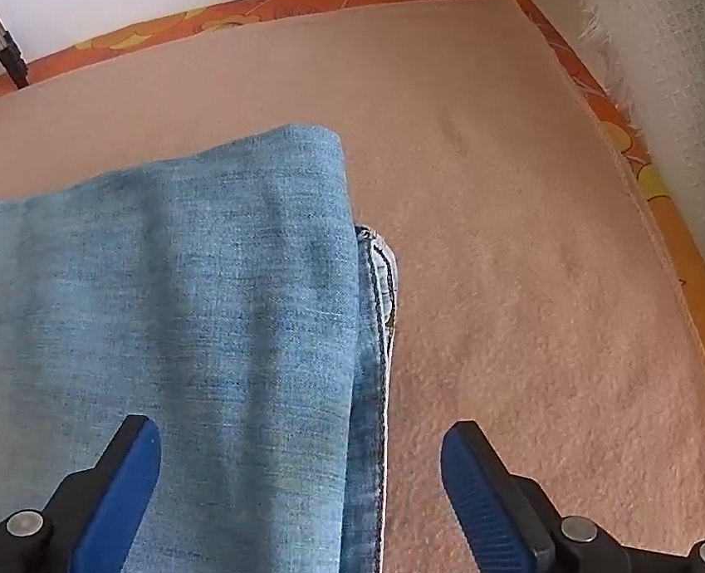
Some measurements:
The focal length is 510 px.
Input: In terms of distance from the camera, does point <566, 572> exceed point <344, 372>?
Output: no
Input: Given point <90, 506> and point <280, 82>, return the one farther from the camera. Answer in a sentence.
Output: That would be point <280, 82>.
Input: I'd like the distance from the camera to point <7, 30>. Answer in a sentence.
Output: It's about 42.6 centimetres away.
